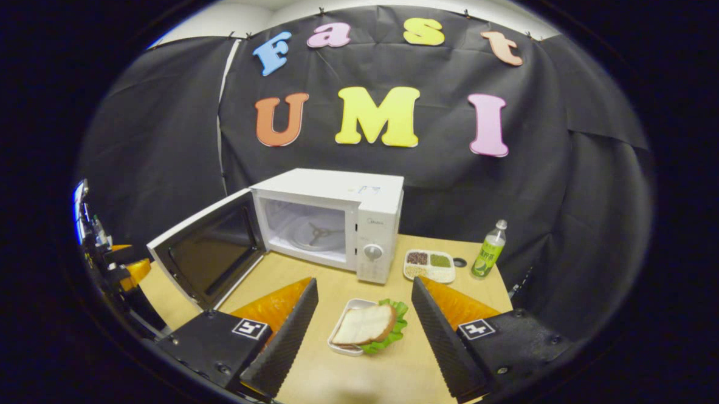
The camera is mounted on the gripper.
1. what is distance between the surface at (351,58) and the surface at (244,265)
1.026 m.
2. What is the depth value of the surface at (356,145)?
0.817 m.
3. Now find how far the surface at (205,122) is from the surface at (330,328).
1.096 m.
